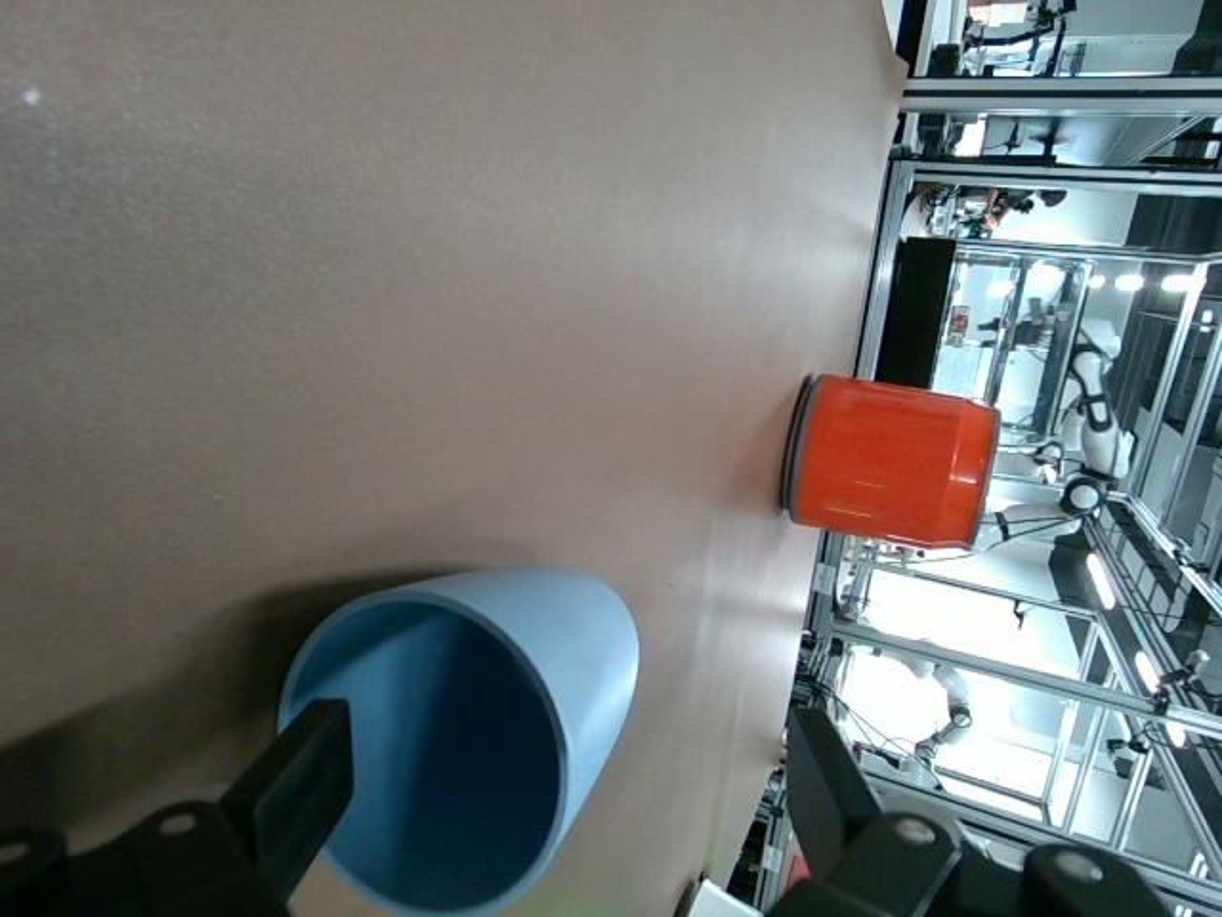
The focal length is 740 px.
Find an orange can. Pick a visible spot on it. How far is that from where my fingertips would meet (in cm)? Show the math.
Where the fingertips would meet: at (570, 746), depth: about 16.4 cm
Orange can: at (888, 463), depth: about 75.5 cm
Forward = object depth - fingertip depth = 75.5 - 16.4 = 59.1 cm
Right of the fingertips: about 28.8 cm
Down from the fingertips: about -6.6 cm
Straight-line distance = sqrt(forward^2 + right^2 + down^2) = sqrt(59.1^2 + 28.8^2 + (-6.6)^2) = 66.1 cm
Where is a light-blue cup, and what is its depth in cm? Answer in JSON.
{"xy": [485, 682], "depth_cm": 23.3}
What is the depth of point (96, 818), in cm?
14.4
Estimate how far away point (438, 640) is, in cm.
22.2
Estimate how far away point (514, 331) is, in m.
0.253
